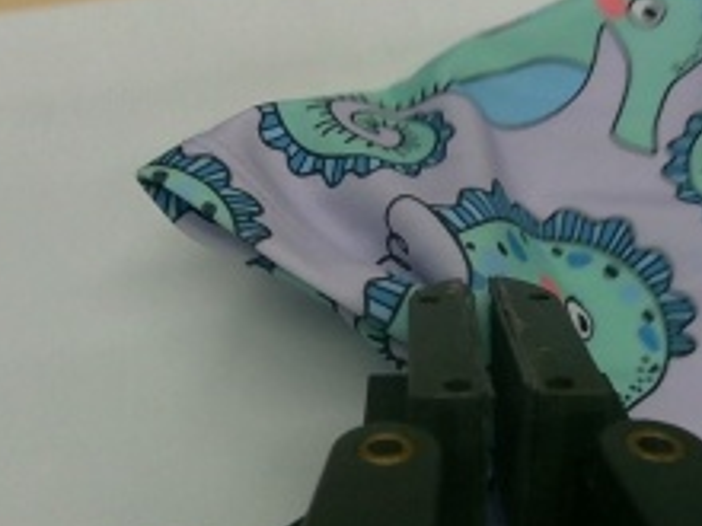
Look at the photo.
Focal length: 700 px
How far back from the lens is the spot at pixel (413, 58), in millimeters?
The depth is 161 millimeters.

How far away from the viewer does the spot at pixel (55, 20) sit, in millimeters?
177 millimeters.

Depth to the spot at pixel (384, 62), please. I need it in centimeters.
16.2 centimeters.

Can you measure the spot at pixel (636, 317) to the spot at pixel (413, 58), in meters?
They're about 0.078 meters apart.

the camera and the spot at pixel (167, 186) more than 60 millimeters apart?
Yes.

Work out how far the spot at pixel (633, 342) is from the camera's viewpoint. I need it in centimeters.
The depth is 12.4 centimeters.

